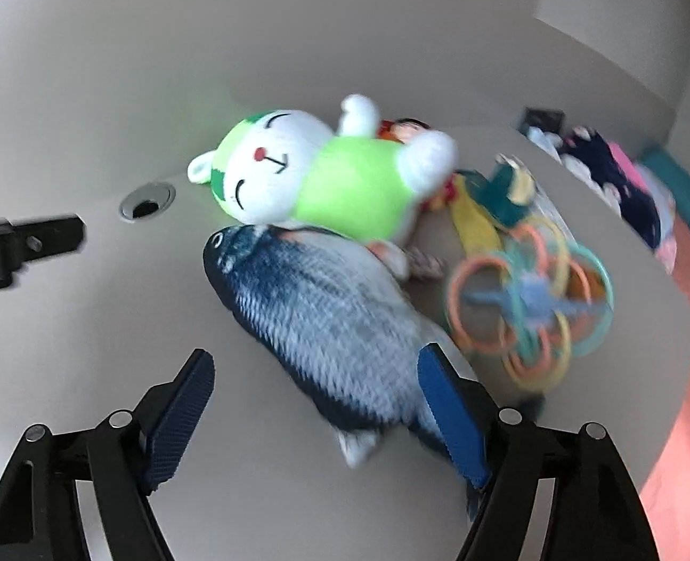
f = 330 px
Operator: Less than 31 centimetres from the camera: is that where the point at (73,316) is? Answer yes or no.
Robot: Yes
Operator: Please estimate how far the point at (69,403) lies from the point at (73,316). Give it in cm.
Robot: 7.5 centimetres or so.
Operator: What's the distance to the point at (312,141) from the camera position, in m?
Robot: That's 0.215 metres.
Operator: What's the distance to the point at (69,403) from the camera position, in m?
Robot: Approximately 0.151 metres.
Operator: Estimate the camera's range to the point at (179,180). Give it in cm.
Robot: 30.7 centimetres, roughly.
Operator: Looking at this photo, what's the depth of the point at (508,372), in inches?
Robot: About 7.9 inches from the camera.
